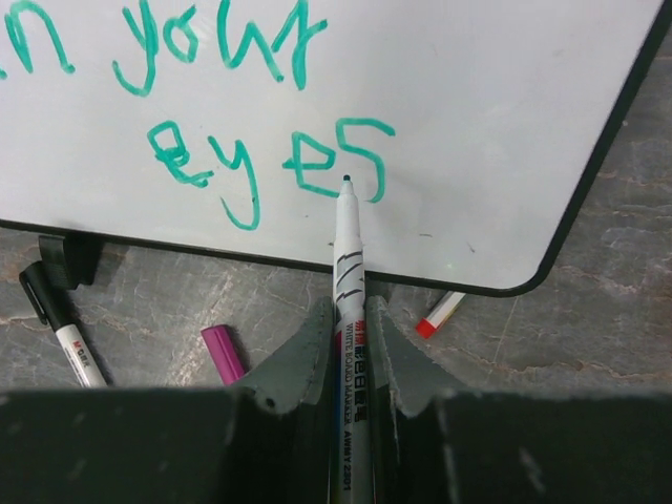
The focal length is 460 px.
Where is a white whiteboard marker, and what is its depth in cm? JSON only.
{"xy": [432, 322], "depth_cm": 23.6}
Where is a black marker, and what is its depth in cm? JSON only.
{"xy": [48, 299], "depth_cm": 24.3}
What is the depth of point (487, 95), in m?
0.163
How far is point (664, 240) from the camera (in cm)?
24.8
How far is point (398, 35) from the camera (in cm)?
15.4
